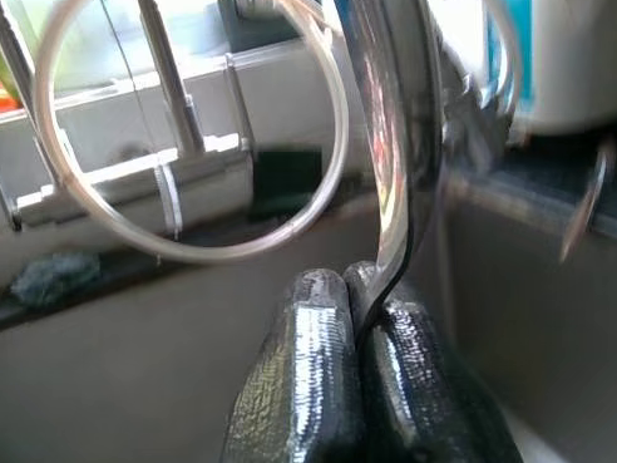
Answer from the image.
Report the depth value at the spot at (524, 55).
A. 397 millimetres
B. 194 millimetres
A
Report the depth value at the spot at (20, 142).
A. 218 millimetres
B. 1196 millimetres
C. 385 millimetres
D. 678 millimetres
C
Report the depth value at the spot at (272, 90).
A. 439 millimetres
B. 222 millimetres
A
Report the depth value at the spot at (458, 177).
A. 205 millimetres
B. 905 millimetres
C. 430 millimetres
D. 97 millimetres
C
